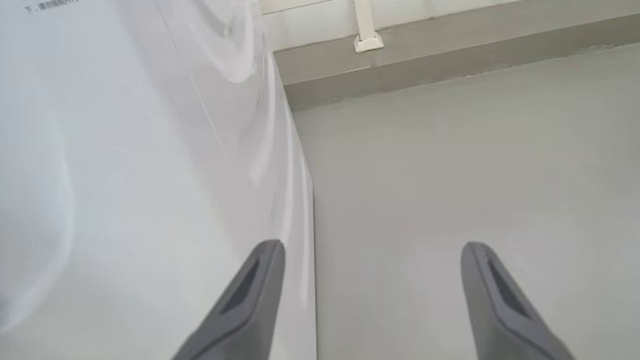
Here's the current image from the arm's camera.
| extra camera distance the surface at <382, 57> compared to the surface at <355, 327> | 55 cm |
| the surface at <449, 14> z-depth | 128 cm |
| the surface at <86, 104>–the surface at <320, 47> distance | 106 cm |
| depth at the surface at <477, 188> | 75 cm |
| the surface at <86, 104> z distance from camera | 28 cm |
